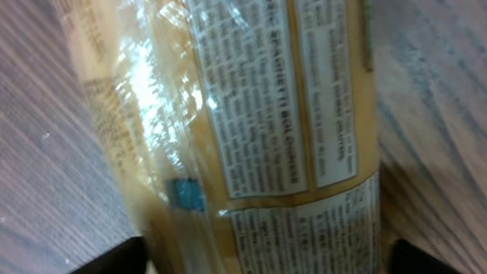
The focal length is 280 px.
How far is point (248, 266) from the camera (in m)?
0.064
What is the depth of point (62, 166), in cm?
11.3
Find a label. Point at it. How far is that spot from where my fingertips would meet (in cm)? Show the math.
Where the fingertips would meet: pixel (269, 253), depth ~ 9.5 cm
Label: pixel (250, 89), depth ~ 5.3 cm
Forward = object depth - fingertip depth = 5.3 - 9.5 = -4.2 cm
Right of the fingertips ~ -0.3 cm
Down from the fingertips ~ -4.6 cm
Total distance = sqrt(forward**2 + right**2 + down**2) = sqrt((-4.2)**2 + (-0.3)**2 + (-4.6)**2) = 6.2 cm
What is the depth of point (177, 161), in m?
0.060
